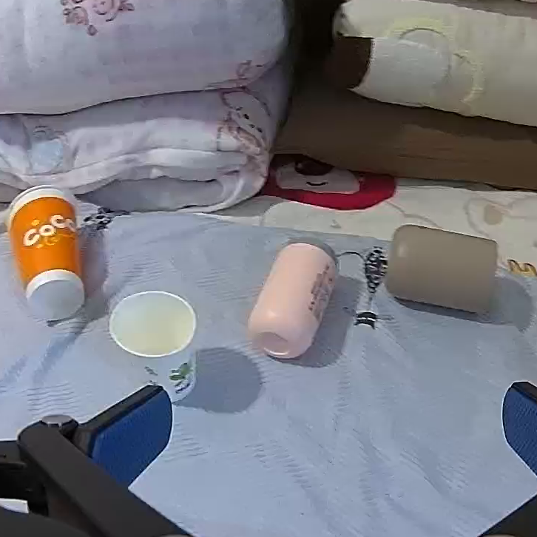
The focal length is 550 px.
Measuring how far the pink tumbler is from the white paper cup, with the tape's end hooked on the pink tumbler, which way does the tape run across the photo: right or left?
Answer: left
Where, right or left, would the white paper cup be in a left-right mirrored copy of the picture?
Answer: right
